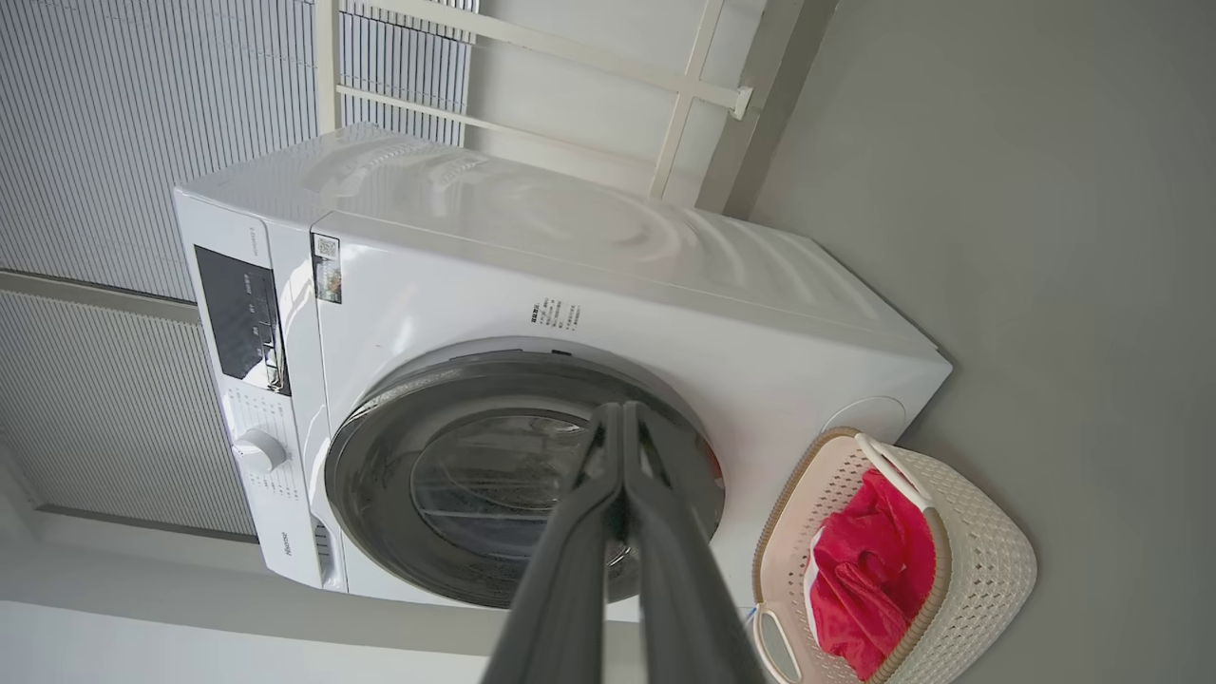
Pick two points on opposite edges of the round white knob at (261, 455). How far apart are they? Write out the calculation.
Real span ≈ 5.5 cm
Opposite edges: (241, 435), (274, 468)
Span in pixels = √((274 - 241)² + (468 - 435)²) = 47 px
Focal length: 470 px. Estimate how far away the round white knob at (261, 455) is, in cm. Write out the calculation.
Distance from the camera = focal length · real span / span in pixels = 470 · 5.5 / 47 = 55.0 cm
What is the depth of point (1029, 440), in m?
0.433
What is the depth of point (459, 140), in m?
1.238
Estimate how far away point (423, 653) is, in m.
1.667
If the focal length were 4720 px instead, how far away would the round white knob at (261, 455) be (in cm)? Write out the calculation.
Distance from the camera = focal length · real span / span in pixels = 4720 · 5.5 / 47 = 552.3 cm
